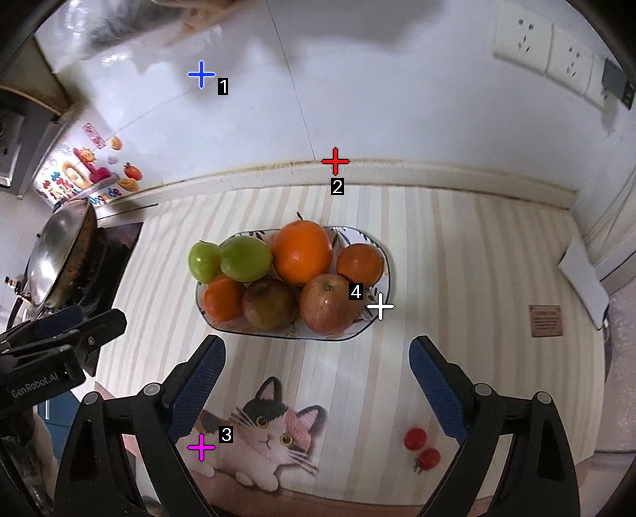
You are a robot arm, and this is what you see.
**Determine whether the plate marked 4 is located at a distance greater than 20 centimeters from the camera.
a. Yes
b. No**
a

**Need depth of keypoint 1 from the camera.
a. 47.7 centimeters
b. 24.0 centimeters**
b

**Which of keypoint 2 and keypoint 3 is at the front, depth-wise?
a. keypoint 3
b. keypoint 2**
a

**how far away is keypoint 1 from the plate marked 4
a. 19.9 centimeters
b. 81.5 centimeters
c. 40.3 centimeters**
c

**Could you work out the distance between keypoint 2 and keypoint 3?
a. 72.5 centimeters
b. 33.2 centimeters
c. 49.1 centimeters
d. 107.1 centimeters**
c

